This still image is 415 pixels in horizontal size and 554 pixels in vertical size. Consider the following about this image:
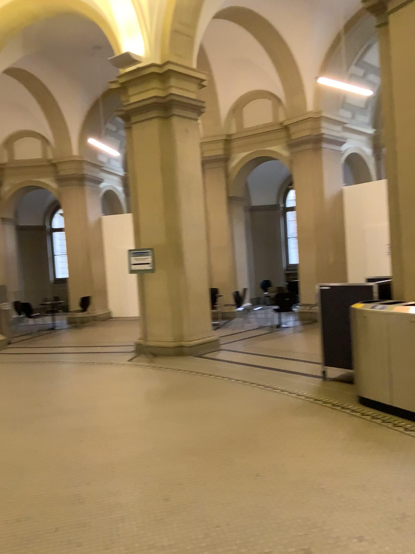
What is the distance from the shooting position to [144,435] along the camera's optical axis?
4.14 meters

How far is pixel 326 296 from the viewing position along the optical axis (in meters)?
4.96

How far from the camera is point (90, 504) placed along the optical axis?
9.92 feet

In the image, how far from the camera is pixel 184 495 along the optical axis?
9.99 feet

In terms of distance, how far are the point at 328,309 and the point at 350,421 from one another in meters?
1.26

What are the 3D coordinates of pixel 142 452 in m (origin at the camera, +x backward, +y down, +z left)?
(-3.77, 1.44, 0.54)

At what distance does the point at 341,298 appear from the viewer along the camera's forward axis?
4855 millimetres

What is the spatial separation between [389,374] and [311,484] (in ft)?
5.24

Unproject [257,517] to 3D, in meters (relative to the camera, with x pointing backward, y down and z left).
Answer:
(-2.75, 1.44, -0.29)

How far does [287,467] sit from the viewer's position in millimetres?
3340

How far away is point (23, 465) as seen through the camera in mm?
3686

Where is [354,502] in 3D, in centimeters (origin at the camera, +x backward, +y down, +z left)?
(-284, 139, -90)

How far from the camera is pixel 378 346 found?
4258mm

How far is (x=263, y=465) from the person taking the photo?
3400mm
